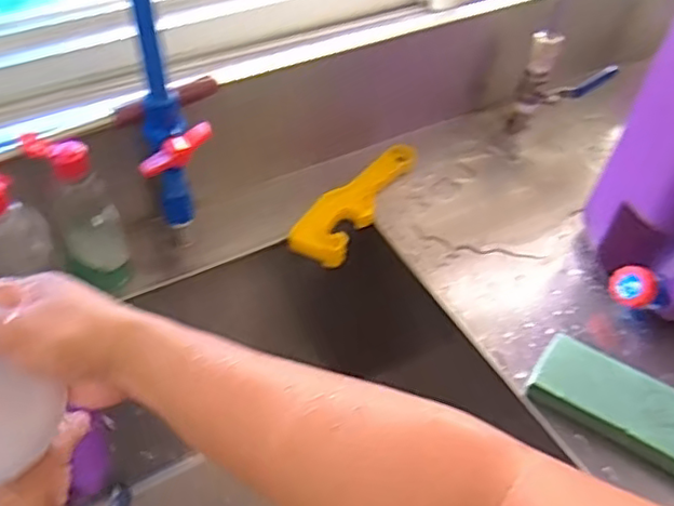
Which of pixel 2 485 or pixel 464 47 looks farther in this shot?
pixel 464 47

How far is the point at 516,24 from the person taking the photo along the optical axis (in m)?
0.785

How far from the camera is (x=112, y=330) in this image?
360mm

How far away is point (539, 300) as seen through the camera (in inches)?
26.66

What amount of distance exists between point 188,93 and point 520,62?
0.417 m

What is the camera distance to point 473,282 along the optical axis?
689 mm

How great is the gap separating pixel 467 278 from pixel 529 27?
31.4 cm

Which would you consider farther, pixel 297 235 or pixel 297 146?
pixel 297 146

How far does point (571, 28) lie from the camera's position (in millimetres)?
1012

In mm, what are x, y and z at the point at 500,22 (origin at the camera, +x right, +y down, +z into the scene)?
(196, -276, 796)

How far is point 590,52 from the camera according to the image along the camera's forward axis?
1.006m

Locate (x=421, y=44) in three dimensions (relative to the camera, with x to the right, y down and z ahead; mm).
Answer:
(110, -271, 862)

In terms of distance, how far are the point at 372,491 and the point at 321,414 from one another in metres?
0.042

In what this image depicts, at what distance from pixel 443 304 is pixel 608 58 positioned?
0.548m

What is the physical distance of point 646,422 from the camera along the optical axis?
561 mm

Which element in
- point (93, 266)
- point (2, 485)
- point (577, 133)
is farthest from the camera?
point (577, 133)

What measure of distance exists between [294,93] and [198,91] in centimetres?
33.8

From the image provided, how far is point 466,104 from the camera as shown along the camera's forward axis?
2.877 ft

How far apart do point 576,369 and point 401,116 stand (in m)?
0.458

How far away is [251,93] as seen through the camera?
0.947 meters

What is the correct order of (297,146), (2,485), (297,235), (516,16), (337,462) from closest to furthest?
(337,462) < (2,485) < (297,235) < (516,16) < (297,146)

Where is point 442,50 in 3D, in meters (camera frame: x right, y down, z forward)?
(0.135, -0.261, 0.853)
